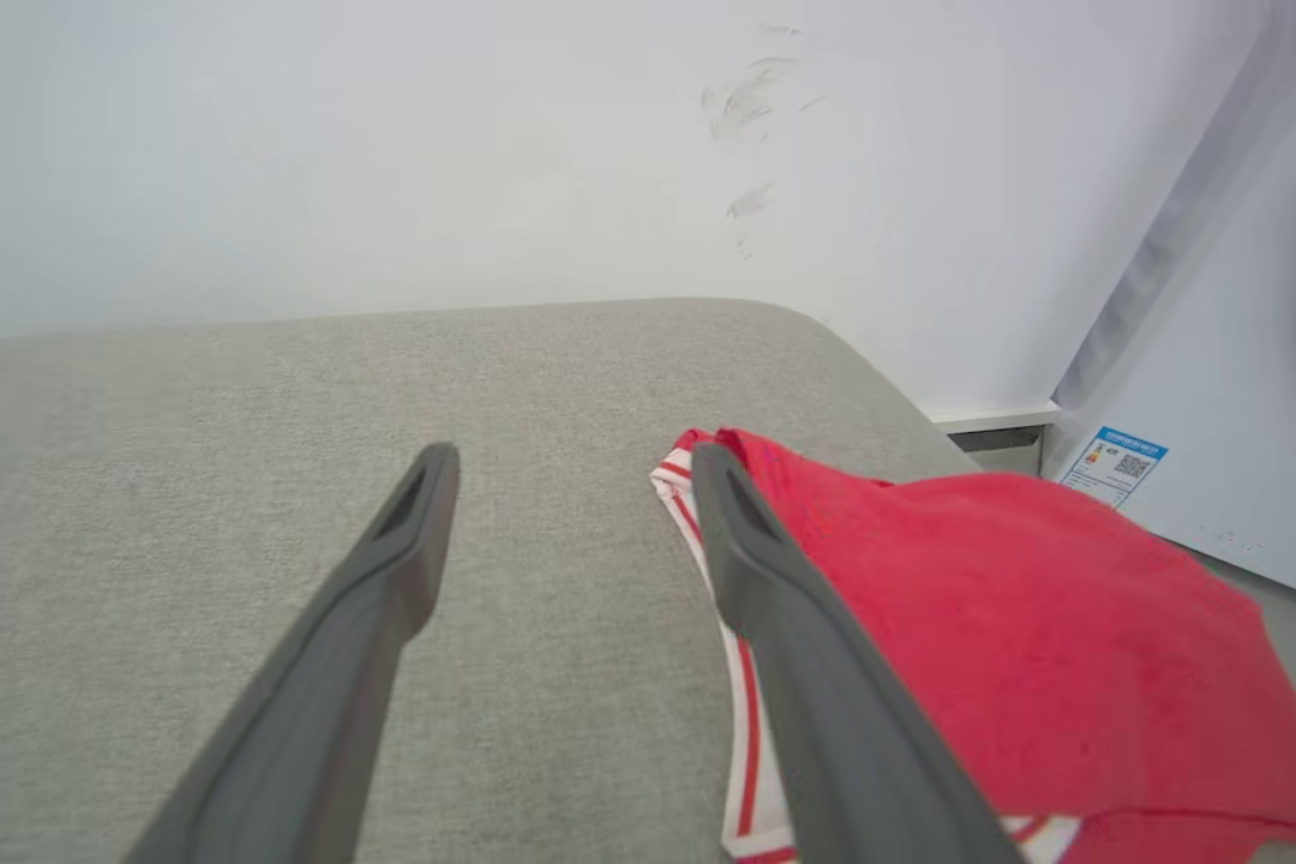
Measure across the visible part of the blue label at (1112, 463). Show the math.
True size ≈ 9.3 cm
Edges: (1088, 445), (1139, 483)
Apparent size = √((1139 - 1088)² + (483 - 445)²) = 64 px
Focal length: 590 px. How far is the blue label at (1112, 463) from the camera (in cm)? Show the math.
Depth = focal length × true size / apparent size = 590 × 9.3 / 64 = 85.7 cm
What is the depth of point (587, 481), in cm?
26.5
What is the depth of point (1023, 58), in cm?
52.2
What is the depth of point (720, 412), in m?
0.31
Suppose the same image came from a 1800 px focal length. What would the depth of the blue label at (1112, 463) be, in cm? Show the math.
Depth = focal length × true size / apparent size = 1800 × 9.3 / 64 = 261.6 cm
